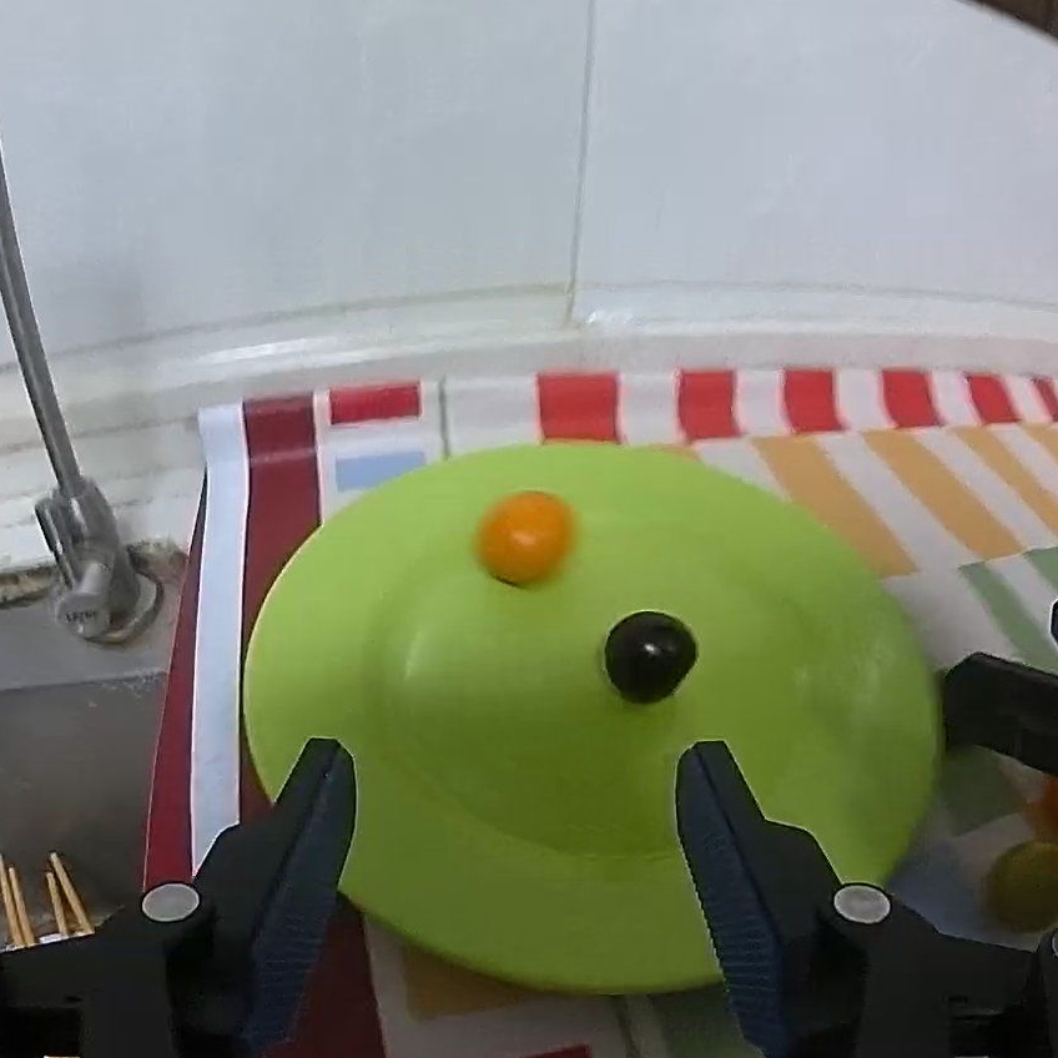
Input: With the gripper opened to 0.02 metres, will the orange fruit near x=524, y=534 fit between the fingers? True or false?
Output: false
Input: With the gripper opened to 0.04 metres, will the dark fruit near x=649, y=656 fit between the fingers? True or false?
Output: true
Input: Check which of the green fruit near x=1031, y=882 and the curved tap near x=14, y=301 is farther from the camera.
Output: The curved tap, by depth.
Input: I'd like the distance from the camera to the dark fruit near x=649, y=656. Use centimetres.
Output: I'd say 21.9 centimetres.
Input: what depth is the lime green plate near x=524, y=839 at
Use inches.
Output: About 7.8 inches from the camera.
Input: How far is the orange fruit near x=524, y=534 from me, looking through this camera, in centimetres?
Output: Roughly 26.4 centimetres from the viewpoint.
